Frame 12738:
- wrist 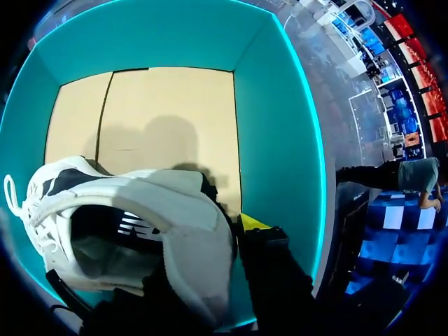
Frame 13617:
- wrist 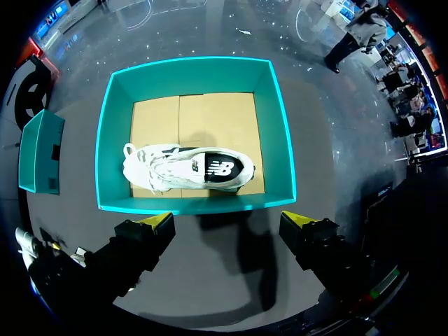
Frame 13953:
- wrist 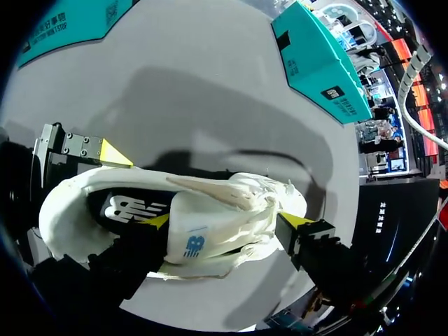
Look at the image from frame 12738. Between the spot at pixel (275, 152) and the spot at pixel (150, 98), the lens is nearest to the spot at pixel (275, 152).
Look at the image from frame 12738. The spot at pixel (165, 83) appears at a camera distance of 18.9 centimeters.
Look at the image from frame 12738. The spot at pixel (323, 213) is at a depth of 8.4 centimeters.
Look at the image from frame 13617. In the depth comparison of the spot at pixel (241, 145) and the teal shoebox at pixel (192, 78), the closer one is the teal shoebox at pixel (192, 78).
